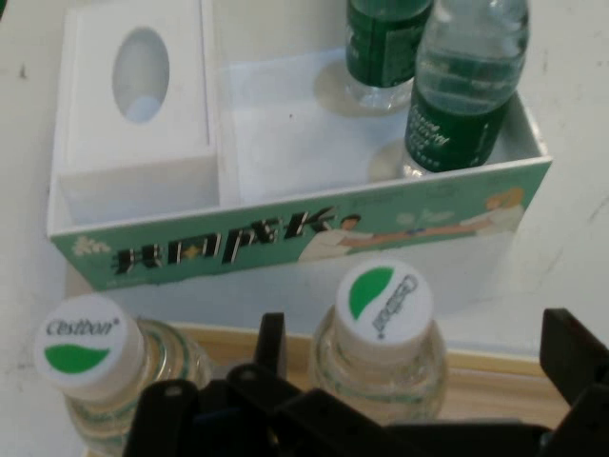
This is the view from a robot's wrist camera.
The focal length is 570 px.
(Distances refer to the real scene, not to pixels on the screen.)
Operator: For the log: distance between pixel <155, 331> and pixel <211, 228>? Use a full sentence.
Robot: The estimated distance from pixel <211, 228> to pixel <155, 331> is 13.0 centimeters.
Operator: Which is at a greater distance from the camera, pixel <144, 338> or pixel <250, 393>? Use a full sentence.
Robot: For pixel <144, 338> versus pixel <250, 393>, the deeper object is pixel <144, 338>.
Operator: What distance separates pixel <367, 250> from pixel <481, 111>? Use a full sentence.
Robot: The segment joining pixel <367, 250> and pixel <481, 111> has a length of 12.4 centimeters.
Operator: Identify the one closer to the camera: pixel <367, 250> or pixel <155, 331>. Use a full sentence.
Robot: Looking at pixel <367, 250> and pixel <155, 331>, what sits nearer the lens is pixel <155, 331>.
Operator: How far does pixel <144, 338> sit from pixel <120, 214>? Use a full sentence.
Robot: The real-world distance between pixel <120, 214> and pixel <144, 338> is approximately 19.5 centimeters.
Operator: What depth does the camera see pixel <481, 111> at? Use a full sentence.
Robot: The depth of pixel <481, 111> is 33.5 centimeters.
